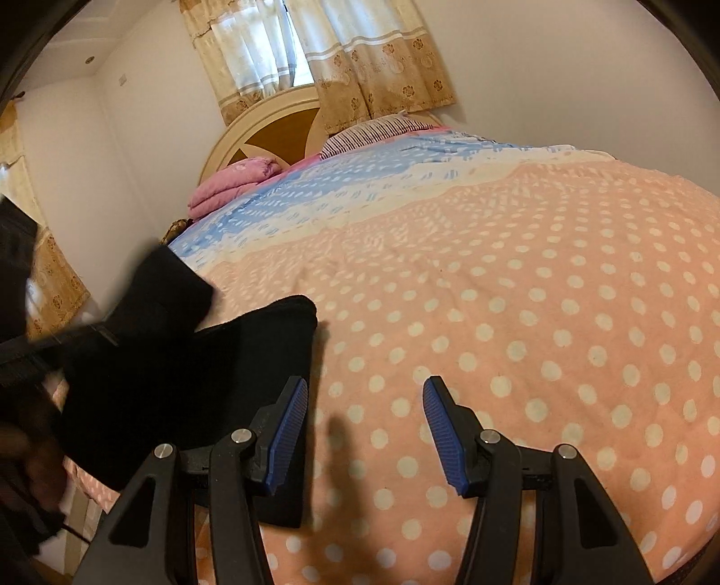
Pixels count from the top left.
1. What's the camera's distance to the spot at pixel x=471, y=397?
11.0 centimetres or so.
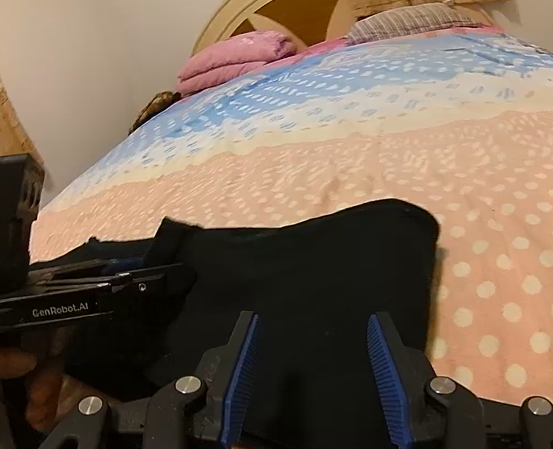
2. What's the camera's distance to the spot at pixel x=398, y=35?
122.9 centimetres or so.
